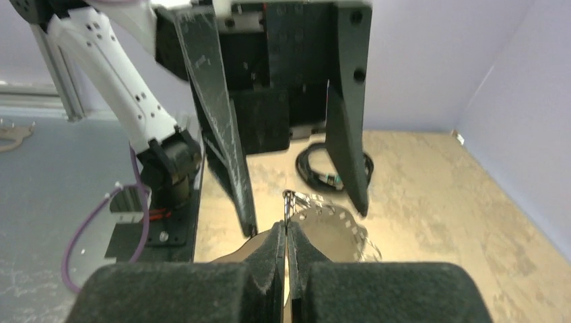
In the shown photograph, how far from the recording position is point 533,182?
66.2 cm

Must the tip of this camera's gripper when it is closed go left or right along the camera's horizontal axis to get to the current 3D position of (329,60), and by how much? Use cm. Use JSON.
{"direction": "right", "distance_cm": 2.6}

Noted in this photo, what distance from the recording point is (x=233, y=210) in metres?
0.55

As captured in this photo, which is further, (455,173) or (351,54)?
(455,173)

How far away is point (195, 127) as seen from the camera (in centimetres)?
72.6

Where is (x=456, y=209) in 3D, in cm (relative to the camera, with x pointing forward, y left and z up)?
(63.4, -36.1, -9.6)

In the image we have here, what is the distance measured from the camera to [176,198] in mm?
503

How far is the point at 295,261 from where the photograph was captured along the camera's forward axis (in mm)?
89

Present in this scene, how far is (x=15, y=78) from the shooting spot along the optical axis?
70.0 centimetres

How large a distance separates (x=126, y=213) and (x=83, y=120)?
325 millimetres

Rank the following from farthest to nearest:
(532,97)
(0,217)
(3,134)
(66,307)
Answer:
(532,97), (3,134), (0,217), (66,307)

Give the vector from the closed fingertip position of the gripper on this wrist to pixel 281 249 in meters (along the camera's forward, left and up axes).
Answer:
(-0.046, 0.001, -0.003)

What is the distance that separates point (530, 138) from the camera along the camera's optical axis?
26.57 inches

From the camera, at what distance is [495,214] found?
25.19 inches

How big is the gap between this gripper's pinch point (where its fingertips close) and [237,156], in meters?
0.04

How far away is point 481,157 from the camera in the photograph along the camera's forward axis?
80.7 cm

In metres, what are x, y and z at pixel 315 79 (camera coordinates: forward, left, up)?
(0.192, -0.016, 0.056)

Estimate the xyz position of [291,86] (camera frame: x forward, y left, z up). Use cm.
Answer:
(19.1, 0.0, 5.2)

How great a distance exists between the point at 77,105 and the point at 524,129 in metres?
1.05

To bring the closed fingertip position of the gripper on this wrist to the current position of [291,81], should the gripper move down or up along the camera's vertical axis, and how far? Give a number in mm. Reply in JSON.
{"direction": "up", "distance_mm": 80}

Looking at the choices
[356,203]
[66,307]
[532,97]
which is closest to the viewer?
[356,203]

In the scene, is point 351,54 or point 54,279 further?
point 54,279

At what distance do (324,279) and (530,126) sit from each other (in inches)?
33.58

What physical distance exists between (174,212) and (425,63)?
69.2 cm

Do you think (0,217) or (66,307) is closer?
(66,307)

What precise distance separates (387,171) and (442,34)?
0.36 meters

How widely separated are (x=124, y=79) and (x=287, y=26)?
12.85 inches
